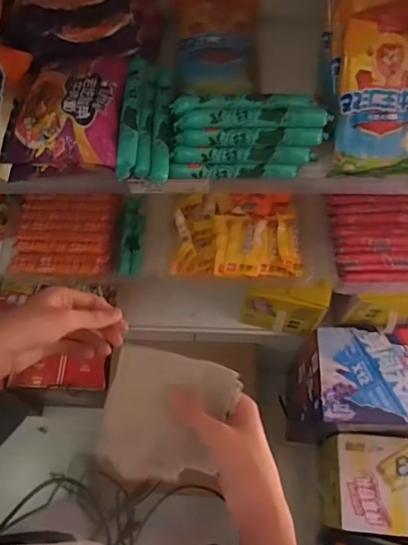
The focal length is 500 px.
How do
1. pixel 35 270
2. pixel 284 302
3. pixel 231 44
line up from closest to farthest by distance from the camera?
pixel 231 44, pixel 35 270, pixel 284 302

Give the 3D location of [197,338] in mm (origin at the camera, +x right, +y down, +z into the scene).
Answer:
(-16, 170, 1285)

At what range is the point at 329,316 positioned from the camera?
1.174m

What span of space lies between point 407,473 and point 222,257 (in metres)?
0.723

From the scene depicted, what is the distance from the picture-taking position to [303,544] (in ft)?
4.536

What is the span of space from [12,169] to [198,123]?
0.800 feet

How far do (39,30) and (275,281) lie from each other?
0.643 m

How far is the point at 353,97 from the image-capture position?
1.969ft

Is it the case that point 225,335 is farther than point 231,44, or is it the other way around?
point 225,335

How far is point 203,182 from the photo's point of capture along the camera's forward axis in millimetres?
635

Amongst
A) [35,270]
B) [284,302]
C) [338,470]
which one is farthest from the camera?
[338,470]

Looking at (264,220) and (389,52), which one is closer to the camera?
(389,52)

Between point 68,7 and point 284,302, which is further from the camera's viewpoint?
point 284,302

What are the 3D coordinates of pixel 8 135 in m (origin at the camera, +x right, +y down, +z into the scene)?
(-0.247, -0.173, 0.611)

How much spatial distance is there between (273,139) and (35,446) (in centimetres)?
144.7

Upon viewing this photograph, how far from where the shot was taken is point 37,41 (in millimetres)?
642

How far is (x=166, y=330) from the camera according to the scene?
1263 mm

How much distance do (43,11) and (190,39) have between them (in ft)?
0.666

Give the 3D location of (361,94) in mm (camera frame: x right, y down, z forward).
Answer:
(189, -215, 600)

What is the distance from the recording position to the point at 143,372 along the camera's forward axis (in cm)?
50.6

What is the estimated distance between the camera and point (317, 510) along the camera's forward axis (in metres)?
1.379

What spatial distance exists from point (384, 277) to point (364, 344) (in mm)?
335

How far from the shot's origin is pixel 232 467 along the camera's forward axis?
45.3 centimetres
